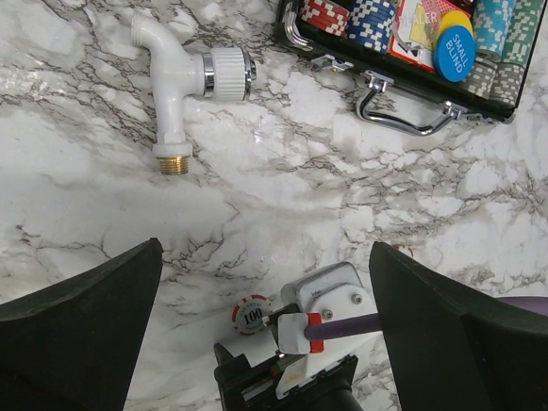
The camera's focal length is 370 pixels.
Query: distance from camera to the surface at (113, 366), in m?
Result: Around 0.107 meters
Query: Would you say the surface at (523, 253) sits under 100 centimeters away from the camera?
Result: Yes
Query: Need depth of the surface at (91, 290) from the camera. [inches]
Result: Around 3.7 inches
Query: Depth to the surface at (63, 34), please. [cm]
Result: Around 24.0 centimeters
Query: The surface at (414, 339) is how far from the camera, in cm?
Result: Around 9.9 centimeters
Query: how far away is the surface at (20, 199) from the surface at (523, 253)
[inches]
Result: Around 24.4 inches
